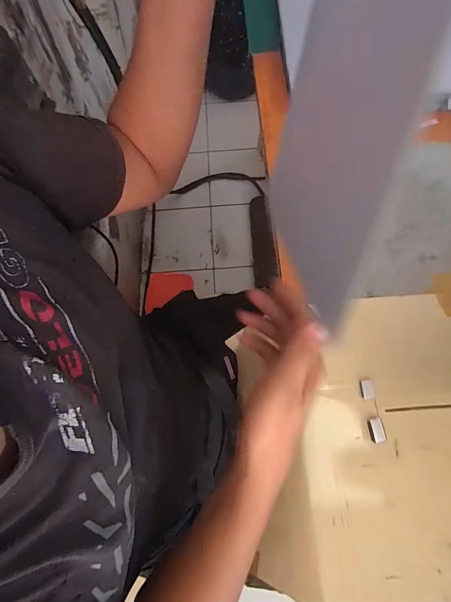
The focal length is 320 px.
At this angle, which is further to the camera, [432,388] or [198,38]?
[432,388]

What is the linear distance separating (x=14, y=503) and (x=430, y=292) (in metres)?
0.456

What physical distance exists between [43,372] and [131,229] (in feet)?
3.679

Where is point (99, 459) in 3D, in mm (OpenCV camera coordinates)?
(-103, 130, 264)

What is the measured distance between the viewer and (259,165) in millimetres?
1490

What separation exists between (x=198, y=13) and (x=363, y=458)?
0.458 meters

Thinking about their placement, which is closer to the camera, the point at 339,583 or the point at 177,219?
the point at 339,583

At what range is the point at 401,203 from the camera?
444mm

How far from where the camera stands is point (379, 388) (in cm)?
35.9

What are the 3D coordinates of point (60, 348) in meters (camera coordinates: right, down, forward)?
(-0.130, 0.038, 0.255)

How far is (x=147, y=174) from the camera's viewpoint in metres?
0.395

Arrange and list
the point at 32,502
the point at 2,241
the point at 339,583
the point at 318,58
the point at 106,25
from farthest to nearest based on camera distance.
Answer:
the point at 106,25 > the point at 318,58 > the point at 339,583 > the point at 2,241 > the point at 32,502

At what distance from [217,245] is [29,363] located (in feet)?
3.916

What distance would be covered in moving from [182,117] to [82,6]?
0.629m

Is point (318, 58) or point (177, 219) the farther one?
point (177, 219)

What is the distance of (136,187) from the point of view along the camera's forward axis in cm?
39.5

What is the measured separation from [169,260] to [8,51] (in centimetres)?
85.3

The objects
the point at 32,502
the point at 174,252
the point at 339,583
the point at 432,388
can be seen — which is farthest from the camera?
the point at 174,252

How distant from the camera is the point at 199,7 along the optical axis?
0.936 feet

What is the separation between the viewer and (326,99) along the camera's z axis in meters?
0.569

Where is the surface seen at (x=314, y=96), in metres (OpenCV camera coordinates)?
(0.156, -0.360, 0.568)

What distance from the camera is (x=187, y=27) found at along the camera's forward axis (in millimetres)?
301

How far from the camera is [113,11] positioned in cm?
92.3
